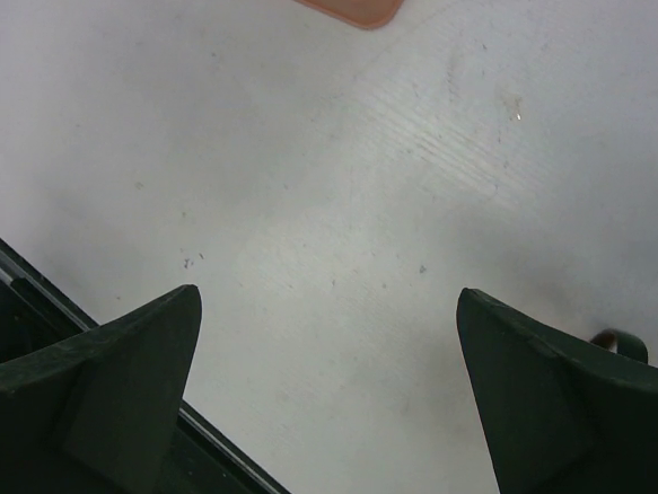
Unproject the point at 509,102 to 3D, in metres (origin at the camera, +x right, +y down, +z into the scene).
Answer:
(0.122, -0.098, 0.295)

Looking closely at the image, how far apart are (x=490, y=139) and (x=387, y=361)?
0.582ft

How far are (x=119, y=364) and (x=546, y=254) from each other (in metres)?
0.279

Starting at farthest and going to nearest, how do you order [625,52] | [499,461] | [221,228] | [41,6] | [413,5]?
1. [41,6]
2. [221,228]
3. [413,5]
4. [625,52]
5. [499,461]

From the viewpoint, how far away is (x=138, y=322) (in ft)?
0.352

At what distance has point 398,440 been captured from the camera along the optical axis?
1.114 ft

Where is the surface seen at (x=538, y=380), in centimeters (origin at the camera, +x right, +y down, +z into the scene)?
(4.4, 2.8, 9.1)

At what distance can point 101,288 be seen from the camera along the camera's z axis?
41.6 centimetres

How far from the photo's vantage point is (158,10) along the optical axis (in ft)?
1.221

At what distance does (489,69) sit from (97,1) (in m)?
0.341

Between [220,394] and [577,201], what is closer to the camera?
[577,201]

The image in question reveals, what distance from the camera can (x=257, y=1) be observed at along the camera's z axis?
0.344m

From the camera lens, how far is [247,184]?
360mm

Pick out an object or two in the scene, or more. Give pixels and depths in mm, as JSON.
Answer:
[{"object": "white table", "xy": [317, 176], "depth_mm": 341}]

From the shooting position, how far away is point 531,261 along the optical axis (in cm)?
29.9

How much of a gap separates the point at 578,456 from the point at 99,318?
431 mm

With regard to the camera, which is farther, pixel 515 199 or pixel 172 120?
pixel 172 120

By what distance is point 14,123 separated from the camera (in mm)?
433
